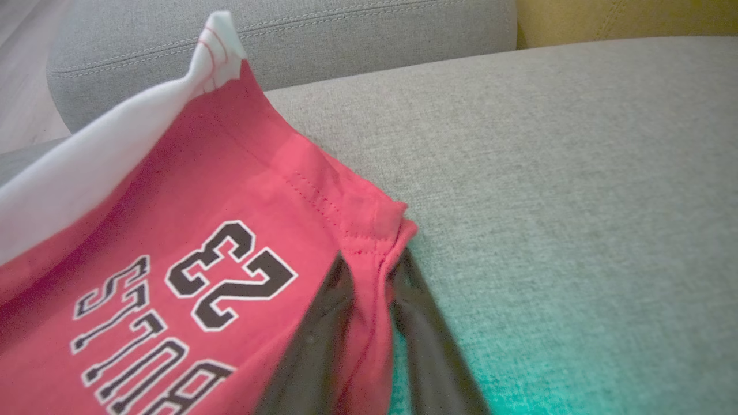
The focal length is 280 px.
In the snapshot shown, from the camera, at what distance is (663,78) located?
14.0cm

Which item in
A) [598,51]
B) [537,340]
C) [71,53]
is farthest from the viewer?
[71,53]

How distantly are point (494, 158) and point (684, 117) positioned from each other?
9.6cm

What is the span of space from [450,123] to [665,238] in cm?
9.1

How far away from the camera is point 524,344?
0.082 meters

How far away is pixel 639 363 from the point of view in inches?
3.03

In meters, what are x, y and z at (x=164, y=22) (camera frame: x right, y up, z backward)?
(-0.206, 0.208, -0.273)

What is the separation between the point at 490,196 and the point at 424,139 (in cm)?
3.9

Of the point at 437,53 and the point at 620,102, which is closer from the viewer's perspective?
the point at 620,102

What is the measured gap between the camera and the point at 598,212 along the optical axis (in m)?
0.101

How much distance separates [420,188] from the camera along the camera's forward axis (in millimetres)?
111

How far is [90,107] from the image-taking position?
30.1 centimetres

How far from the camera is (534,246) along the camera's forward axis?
9.6 centimetres

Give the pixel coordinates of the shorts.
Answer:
(173, 230)

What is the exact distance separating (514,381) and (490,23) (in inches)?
14.29

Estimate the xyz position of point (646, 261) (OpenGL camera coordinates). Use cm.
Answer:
(9.1, -1.0, -9.1)

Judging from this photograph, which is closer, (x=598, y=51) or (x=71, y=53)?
(x=598, y=51)

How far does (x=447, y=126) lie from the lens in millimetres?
129
